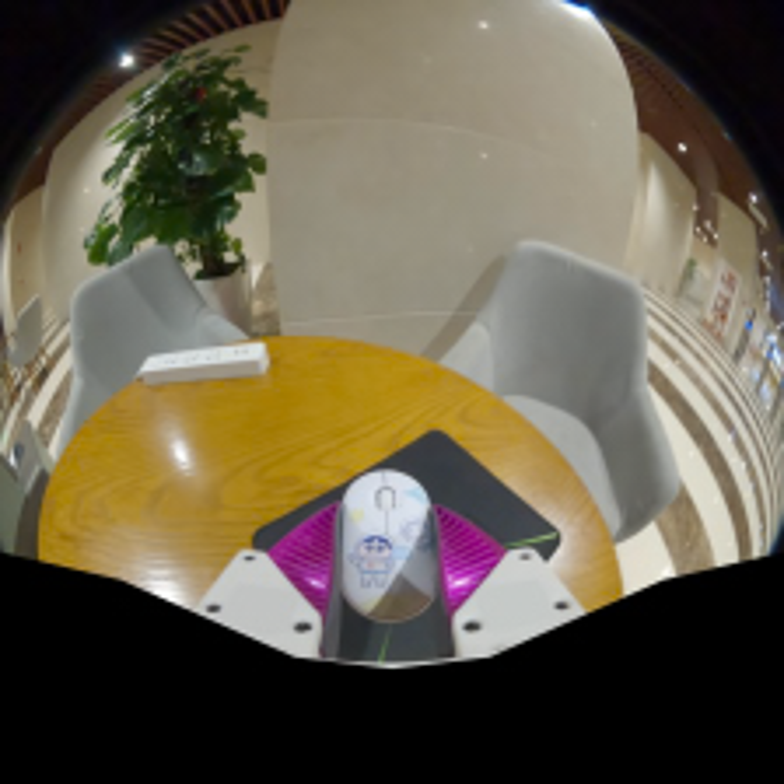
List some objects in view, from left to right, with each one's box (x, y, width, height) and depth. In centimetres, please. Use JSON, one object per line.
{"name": "white power strip", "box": [136, 343, 134, 42], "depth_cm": 40.2}
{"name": "black mouse pad", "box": [252, 430, 308, 130], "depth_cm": 32.5}
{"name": "gray chair", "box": [441, 242, 238, 300], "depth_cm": 82.6}

